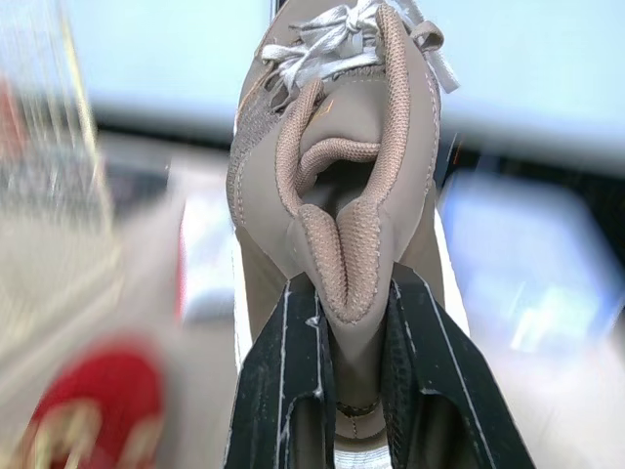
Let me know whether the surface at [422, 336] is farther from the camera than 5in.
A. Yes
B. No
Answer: B. No
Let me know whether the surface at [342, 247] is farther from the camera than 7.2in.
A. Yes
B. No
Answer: B. No
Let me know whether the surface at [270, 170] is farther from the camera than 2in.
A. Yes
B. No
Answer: A. Yes
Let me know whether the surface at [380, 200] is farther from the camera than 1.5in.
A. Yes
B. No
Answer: A. Yes
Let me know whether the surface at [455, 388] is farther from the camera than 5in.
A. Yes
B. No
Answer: B. No
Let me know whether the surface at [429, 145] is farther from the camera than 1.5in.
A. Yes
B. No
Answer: A. Yes
